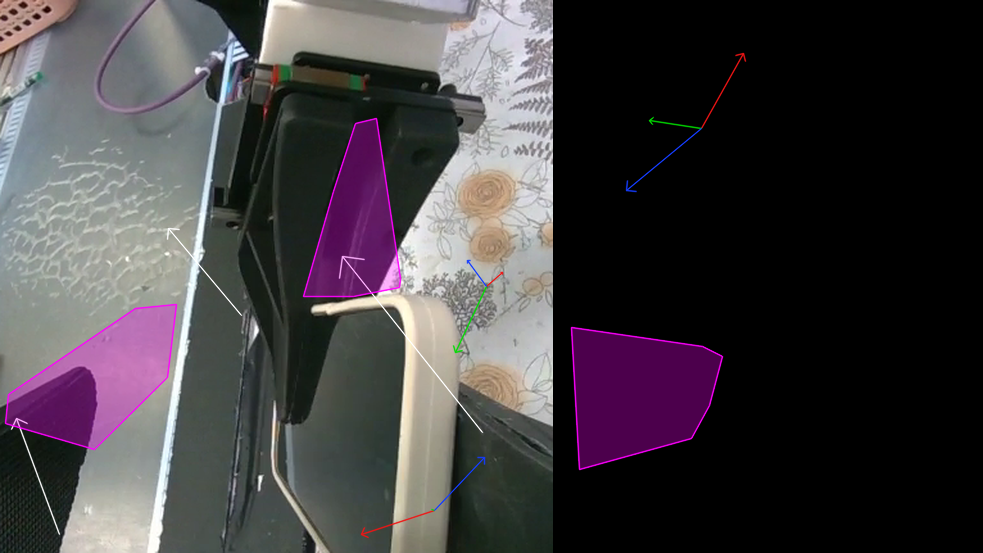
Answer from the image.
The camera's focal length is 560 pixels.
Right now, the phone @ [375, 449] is 3.7 cm from the gripper tips.
